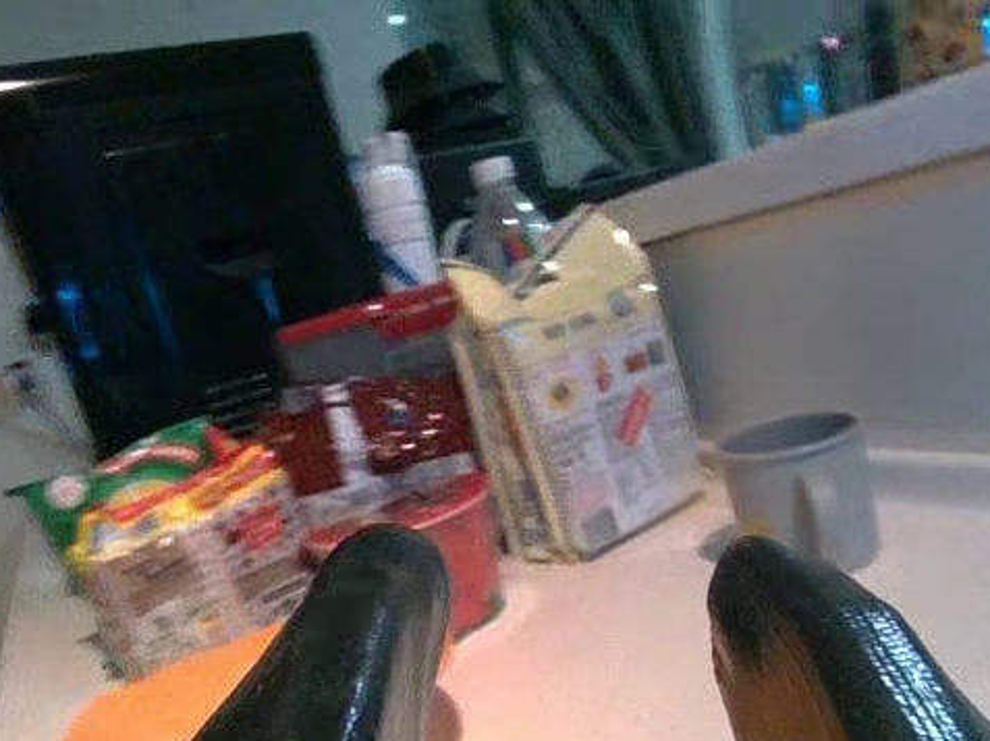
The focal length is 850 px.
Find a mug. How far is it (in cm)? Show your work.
Pixel: (795, 486)
Endpoints: (735, 520), (873, 478)
Apparent span = sqrt((873 - 735)^2 + (520 - 478)^2) = 144 px
Physical span: about 7.6 cm
Distance from the camera = focal length * physical span / apparent span = 850 * 7.6 / 144 = 44.9 cm
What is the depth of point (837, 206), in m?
0.501
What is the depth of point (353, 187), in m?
0.739
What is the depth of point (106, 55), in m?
0.660
